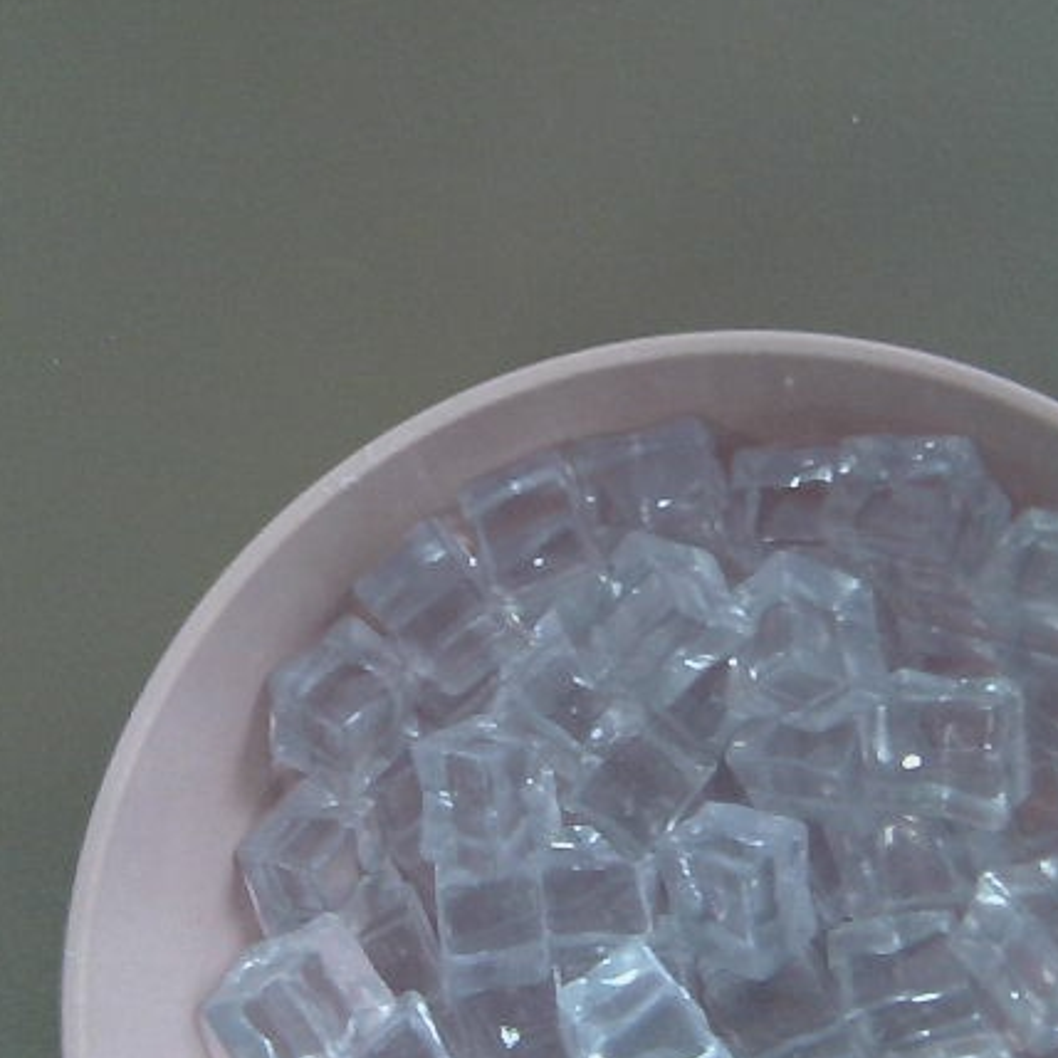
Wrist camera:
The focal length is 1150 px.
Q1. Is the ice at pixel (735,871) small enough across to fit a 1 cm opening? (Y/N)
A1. N

